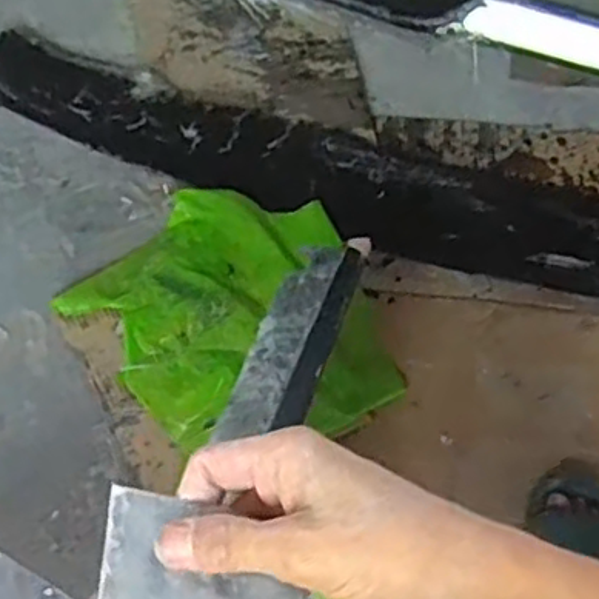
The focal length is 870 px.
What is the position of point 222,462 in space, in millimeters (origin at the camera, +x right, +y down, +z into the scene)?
(-31, 66, 350)

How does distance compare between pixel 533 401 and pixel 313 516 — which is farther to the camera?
pixel 533 401

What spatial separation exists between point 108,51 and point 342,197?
46.0cm

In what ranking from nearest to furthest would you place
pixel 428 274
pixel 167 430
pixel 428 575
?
pixel 428 575 < pixel 167 430 < pixel 428 274

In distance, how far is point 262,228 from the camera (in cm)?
108.7

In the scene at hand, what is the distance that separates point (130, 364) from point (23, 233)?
271 mm

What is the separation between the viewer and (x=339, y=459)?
33.5 cm

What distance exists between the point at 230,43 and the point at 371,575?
1.157 meters

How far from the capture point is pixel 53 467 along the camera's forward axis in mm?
928

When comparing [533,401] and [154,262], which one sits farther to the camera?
[154,262]

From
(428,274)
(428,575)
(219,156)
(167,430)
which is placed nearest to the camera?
(428,575)

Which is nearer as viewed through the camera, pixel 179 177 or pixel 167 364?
pixel 167 364

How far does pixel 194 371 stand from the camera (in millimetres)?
982

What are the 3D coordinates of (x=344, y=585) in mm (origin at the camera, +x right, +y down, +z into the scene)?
(16, 104, 309)

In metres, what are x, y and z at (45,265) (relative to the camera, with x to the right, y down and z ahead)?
(-0.316, -0.041, 1.118)

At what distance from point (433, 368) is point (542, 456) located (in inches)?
6.40

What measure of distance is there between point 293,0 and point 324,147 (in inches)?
17.60

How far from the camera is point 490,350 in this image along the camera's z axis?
3.348 feet

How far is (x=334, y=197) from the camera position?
1.169 m

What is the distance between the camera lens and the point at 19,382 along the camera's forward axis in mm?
997

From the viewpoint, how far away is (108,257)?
3.716 ft

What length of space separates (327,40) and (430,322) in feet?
1.748

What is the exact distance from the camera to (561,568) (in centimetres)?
30.5
